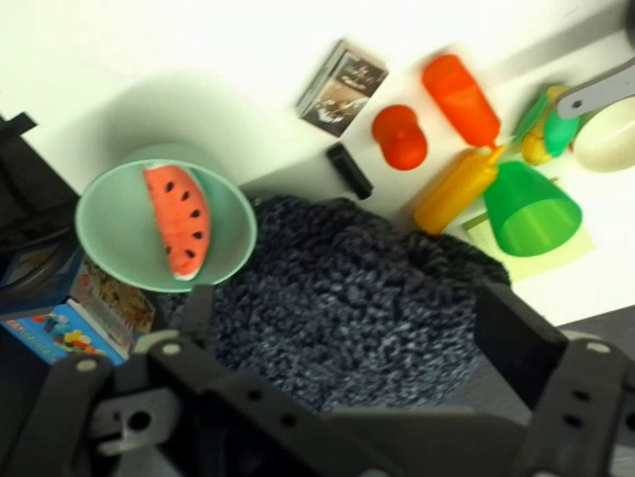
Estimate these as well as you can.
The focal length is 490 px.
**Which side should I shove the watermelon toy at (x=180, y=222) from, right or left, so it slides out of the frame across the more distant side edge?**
left

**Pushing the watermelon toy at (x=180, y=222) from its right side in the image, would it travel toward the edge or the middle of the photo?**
the edge

